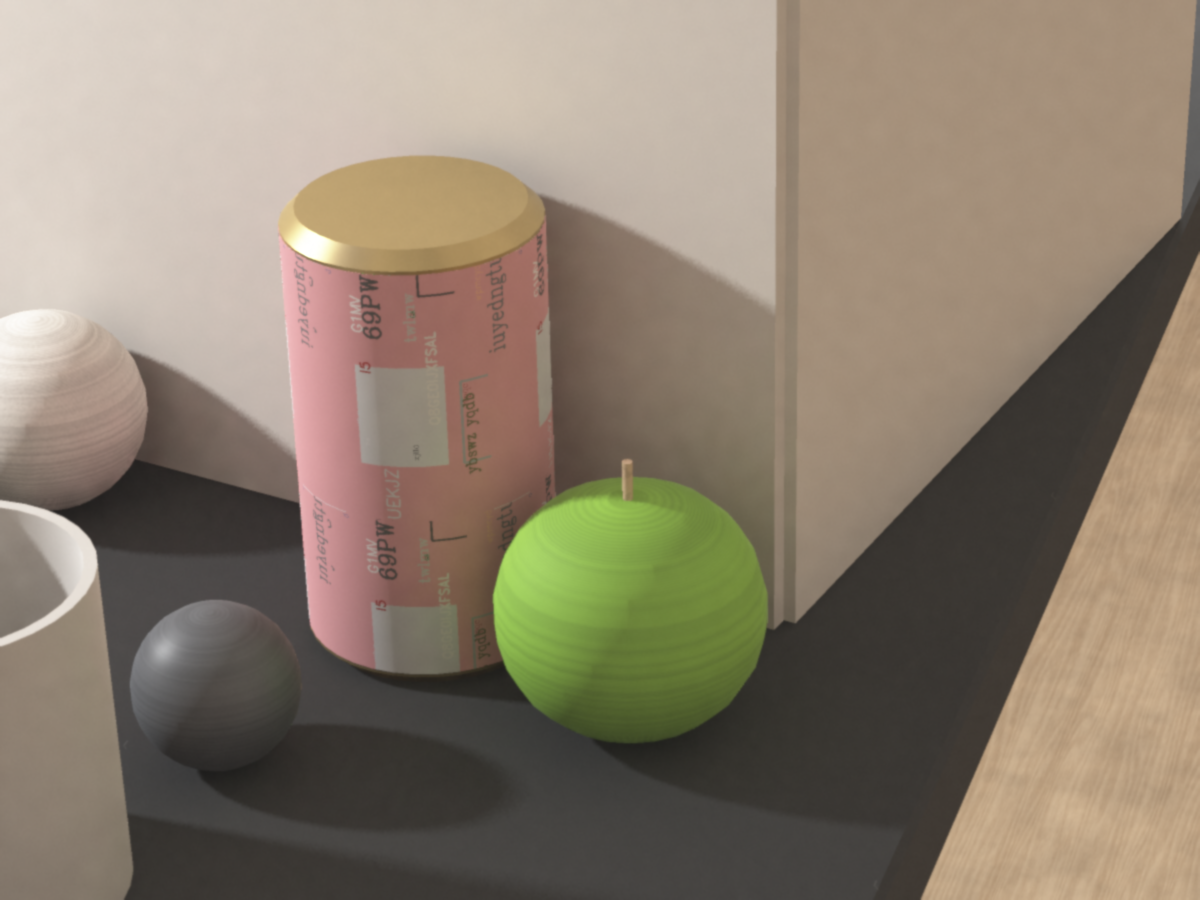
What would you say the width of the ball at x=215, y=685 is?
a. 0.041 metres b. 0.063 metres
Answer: a. 0.041 metres
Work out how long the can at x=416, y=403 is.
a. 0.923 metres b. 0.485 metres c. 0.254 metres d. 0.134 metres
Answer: d. 0.134 metres
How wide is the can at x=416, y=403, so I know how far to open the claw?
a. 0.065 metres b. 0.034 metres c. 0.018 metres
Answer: a. 0.065 metres
